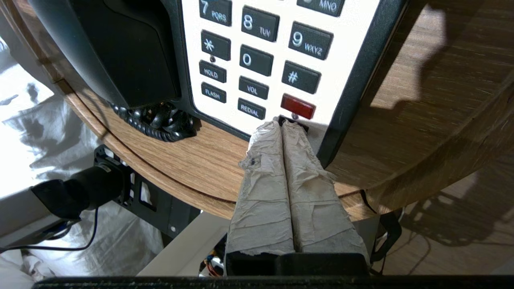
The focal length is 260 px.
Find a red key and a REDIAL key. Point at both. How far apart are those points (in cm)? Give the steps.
Red key: at (297, 106), depth ≈ 11.1 cm
REDIAL key: at (251, 108), depth ≈ 12.2 cm
Gap across the image ≈ 2.0 cm
Depth gap = 12.2 − 11.1 = 1.1 cm
Total distance = √(gap across the image² + depth gap²) = √(2.0² + 1.1²) = 2.3 cm
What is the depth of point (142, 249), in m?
1.072
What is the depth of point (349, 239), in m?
0.074
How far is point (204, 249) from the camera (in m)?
0.399
